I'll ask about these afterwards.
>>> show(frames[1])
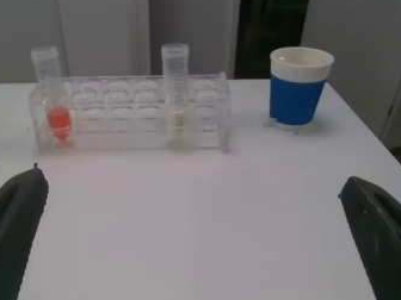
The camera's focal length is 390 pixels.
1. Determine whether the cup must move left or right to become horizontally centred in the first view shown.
left
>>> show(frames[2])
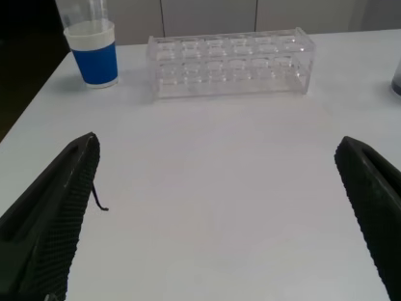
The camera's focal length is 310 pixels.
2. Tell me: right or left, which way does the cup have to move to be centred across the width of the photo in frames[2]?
right
